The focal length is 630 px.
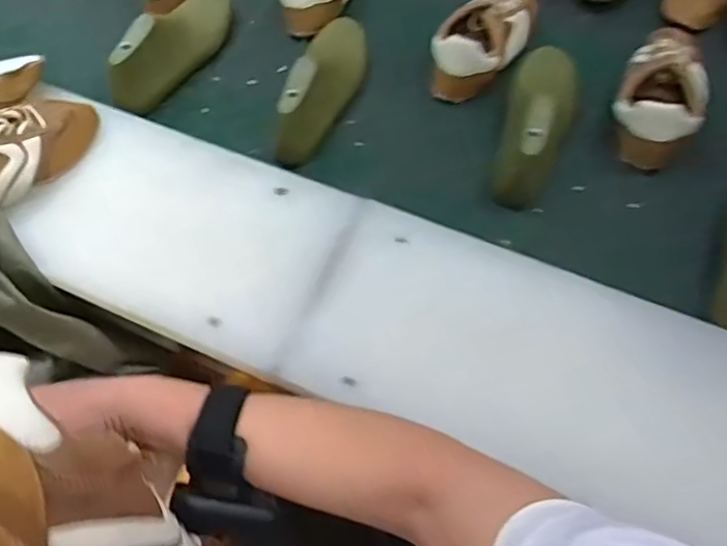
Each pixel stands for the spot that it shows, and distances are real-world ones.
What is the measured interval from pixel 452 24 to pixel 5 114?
60.1 centimetres

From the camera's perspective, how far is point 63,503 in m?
0.28

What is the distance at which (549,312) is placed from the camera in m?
0.75

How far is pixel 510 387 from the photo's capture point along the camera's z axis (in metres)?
0.80

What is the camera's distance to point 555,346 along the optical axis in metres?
0.77

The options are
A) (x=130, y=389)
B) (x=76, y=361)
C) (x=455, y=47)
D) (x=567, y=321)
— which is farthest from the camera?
(x=455, y=47)

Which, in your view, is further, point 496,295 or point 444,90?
point 444,90

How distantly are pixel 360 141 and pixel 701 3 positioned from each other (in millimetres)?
605

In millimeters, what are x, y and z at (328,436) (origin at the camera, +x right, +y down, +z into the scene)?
(-23, 95, 369)

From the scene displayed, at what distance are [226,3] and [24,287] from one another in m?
0.53

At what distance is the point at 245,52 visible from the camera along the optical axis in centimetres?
92.9

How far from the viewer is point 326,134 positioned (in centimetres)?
83.3

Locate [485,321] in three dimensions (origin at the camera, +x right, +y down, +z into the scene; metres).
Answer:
(0.139, 0.057, 0.778)

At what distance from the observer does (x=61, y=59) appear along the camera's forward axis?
85.4cm

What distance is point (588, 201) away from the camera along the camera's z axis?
84.4 centimetres

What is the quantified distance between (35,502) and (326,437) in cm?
16.0

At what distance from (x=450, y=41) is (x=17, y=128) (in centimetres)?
55.0

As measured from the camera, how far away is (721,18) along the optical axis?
102.7 cm

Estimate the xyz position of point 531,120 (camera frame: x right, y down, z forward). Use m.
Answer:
(0.193, -0.181, 0.784)

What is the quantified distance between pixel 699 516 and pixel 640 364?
184mm

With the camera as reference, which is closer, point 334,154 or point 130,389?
point 130,389

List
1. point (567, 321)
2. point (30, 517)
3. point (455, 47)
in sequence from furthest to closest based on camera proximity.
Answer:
point (455, 47) → point (567, 321) → point (30, 517)

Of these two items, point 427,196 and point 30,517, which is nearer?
point 30,517
